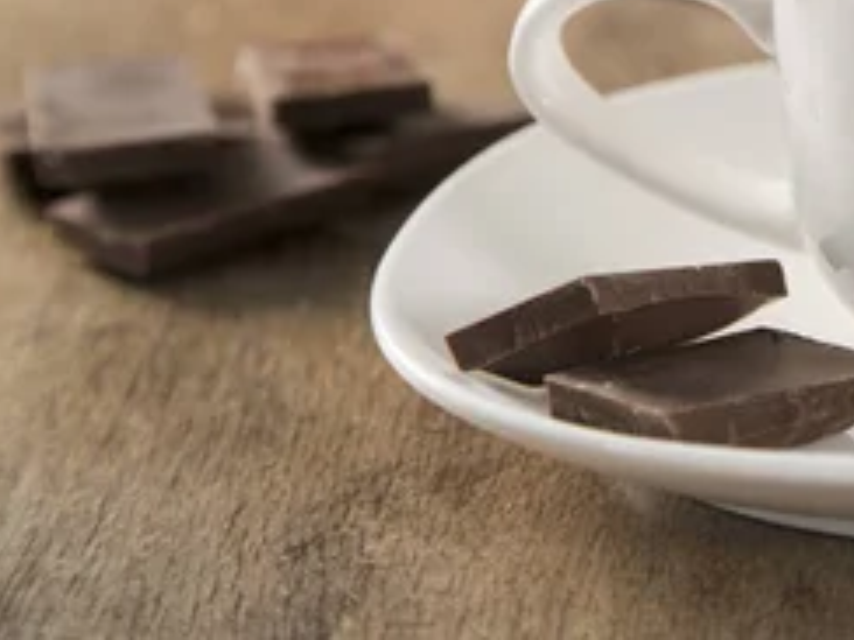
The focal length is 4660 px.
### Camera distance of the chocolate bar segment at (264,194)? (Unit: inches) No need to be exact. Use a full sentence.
The distance from the camera to the chocolate bar segment at (264,194) comes out to 23 inches.

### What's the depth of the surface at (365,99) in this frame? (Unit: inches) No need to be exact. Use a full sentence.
The scene depth at the surface at (365,99) is 24 inches.

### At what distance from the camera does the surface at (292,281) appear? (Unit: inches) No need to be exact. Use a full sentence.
The distance from the camera to the surface at (292,281) comes out to 23 inches.

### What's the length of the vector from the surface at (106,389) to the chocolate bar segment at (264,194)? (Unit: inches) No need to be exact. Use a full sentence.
A string stretched from the surface at (106,389) to the chocolate bar segment at (264,194) would measure 2 inches.

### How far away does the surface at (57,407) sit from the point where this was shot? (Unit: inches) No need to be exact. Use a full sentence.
The surface at (57,407) lies at roughly 21 inches from the camera.

